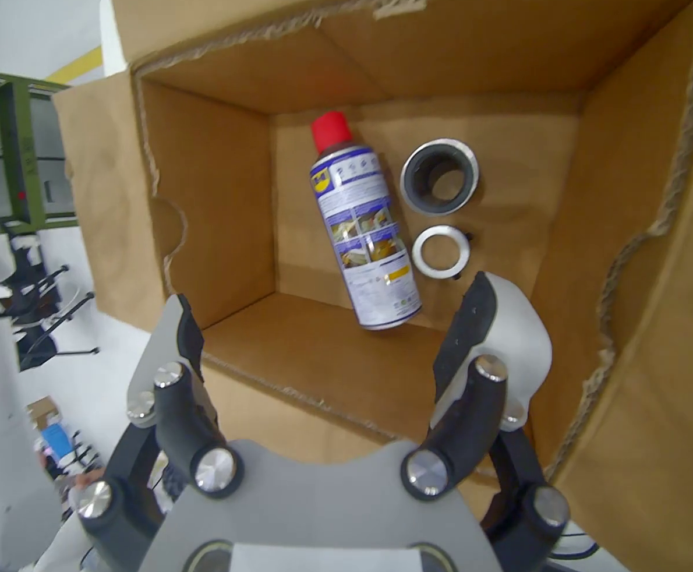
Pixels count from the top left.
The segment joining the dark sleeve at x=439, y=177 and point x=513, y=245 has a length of 9.0 centimeters.
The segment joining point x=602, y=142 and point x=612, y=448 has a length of 16.3 centimeters.
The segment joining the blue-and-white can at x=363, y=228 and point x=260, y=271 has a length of 16.0 centimeters.
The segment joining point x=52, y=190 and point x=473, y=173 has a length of 190.3 centimeters.
